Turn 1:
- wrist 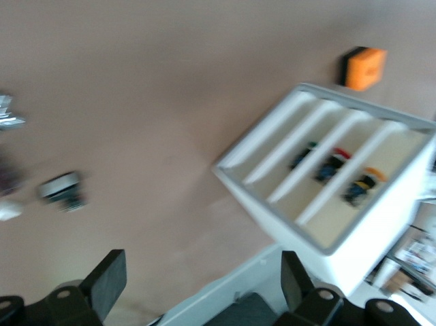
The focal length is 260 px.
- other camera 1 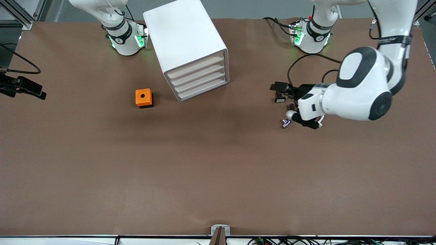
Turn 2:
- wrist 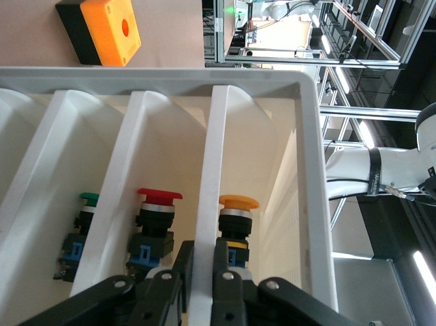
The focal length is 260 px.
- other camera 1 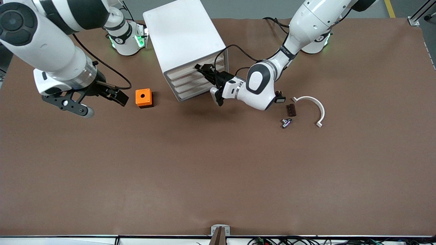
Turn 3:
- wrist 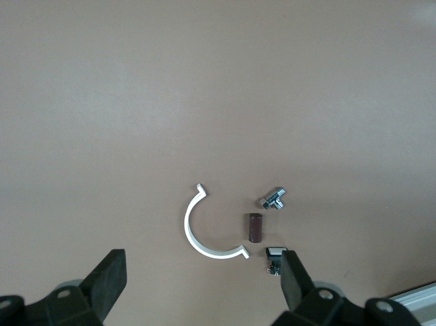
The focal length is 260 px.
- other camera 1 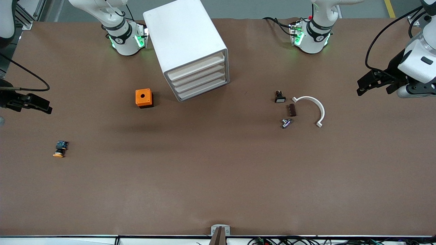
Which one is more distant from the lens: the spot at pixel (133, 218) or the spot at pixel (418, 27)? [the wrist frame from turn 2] the spot at pixel (418, 27)
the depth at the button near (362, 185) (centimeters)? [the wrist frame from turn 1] 48.2 centimeters
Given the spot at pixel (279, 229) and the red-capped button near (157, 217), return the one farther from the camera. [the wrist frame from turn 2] the spot at pixel (279, 229)
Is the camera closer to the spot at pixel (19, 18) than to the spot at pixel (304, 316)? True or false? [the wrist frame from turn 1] false
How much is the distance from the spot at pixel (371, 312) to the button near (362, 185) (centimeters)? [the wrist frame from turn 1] 44.1 centimeters
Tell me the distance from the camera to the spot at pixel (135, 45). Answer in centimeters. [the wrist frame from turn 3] 55.4 centimeters
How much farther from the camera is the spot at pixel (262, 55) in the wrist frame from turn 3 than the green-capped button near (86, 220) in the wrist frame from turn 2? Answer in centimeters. 31.9 centimeters
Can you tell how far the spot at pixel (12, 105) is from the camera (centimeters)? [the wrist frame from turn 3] 56.4 centimeters
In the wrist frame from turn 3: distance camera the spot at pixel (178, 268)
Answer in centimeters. 61.5 centimeters
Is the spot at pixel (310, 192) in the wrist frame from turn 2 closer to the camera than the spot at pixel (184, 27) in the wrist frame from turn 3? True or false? true
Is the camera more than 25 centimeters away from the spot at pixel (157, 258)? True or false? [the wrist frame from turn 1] true
